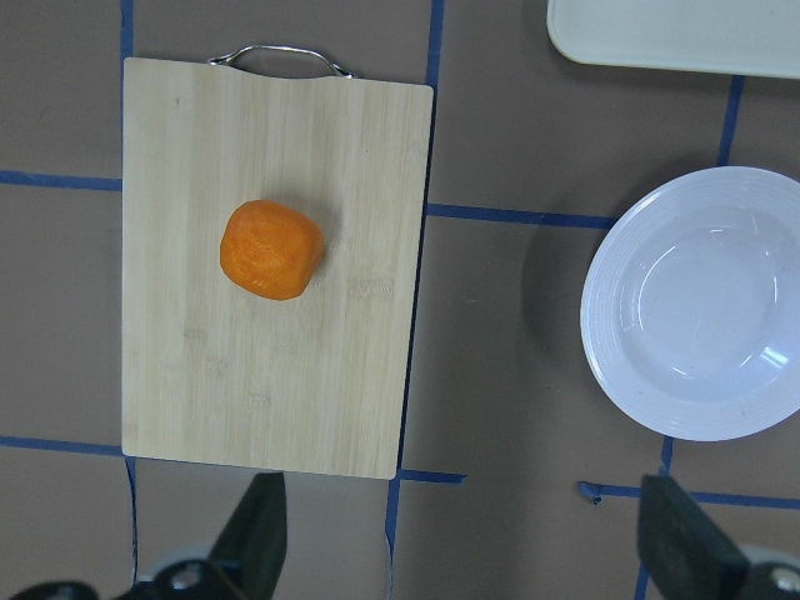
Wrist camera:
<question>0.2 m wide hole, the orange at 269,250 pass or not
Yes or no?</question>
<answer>Yes</answer>
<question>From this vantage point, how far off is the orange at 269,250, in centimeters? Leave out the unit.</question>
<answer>41.3</answer>
